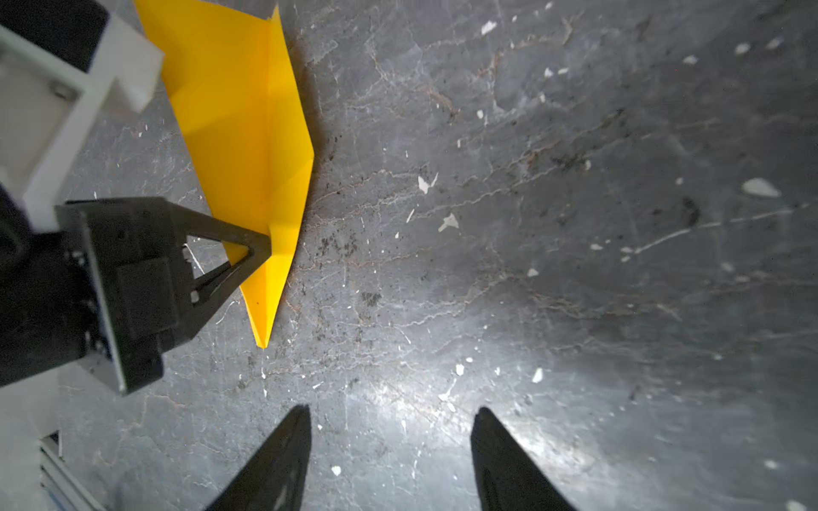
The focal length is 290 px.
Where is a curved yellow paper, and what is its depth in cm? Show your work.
Location: (228, 78)
Edge pixels: (197, 175), (309, 135)
Size in the image = √((309 − 197)² + (175 − 135)²) = 119 px
Physical size ≈ 6.9 cm
Distance from the camera = focal length × physical size ÷ size in the image = 290 × 6.9 ÷ 119 = 16.8 cm
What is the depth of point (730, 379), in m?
0.10
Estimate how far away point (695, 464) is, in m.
0.11
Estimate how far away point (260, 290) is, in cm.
20.9
